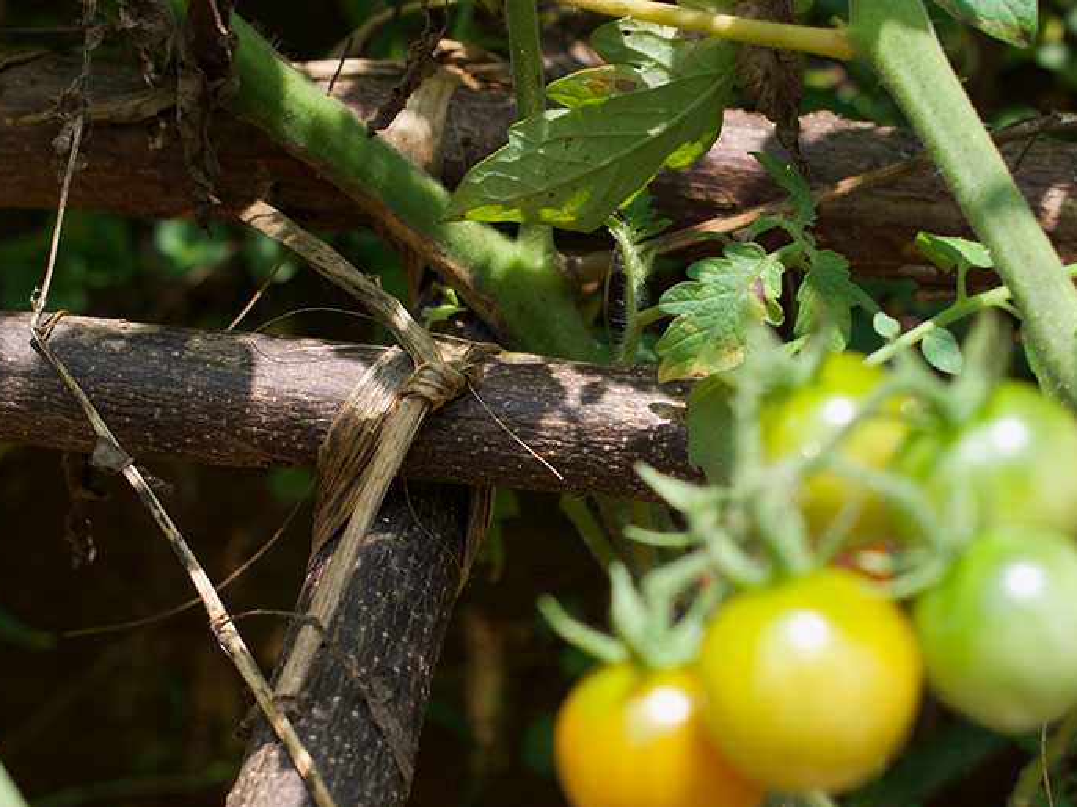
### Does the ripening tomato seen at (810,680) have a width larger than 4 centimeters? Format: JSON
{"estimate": false}

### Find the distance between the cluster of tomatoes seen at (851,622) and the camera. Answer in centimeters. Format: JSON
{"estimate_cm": 19.9}

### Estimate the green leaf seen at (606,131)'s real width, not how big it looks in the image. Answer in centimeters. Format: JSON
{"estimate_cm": 2.4}

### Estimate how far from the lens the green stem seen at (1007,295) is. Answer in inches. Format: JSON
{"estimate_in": 12.0}

